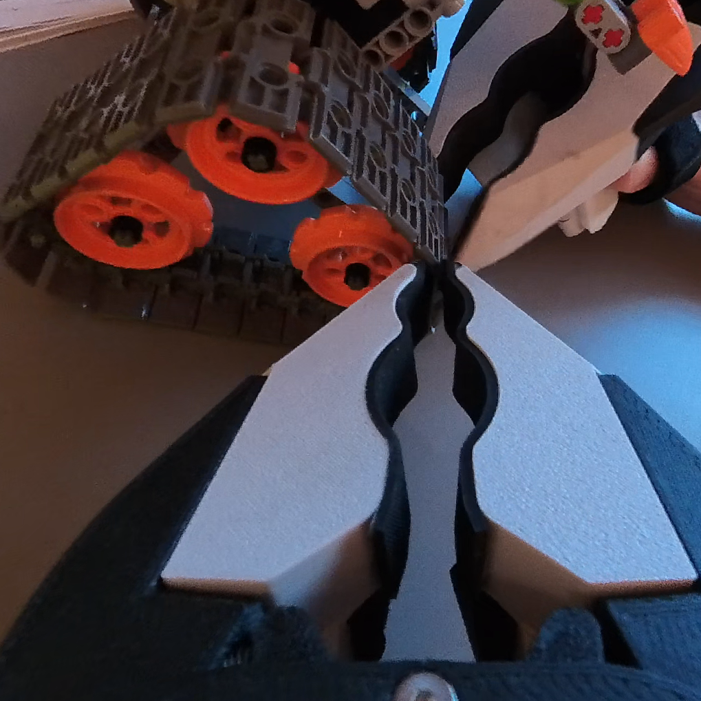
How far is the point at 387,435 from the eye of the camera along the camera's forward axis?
87 mm

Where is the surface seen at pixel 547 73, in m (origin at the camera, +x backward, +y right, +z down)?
(-0.170, 0.067, -0.092)

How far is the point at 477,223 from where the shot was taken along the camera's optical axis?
14.9 cm

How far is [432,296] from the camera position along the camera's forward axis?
5.29 inches

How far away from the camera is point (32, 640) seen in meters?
0.068

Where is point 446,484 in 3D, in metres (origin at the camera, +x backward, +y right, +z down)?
(-0.166, 0.032, 0.040)

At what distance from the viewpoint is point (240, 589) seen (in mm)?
69

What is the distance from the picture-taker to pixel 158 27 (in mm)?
115

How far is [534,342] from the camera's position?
0.099 m

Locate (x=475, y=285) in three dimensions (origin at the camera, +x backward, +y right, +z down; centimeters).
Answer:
(-11.7, 2.9, -1.4)

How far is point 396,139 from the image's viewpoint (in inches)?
4.87

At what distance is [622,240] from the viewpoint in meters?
0.233
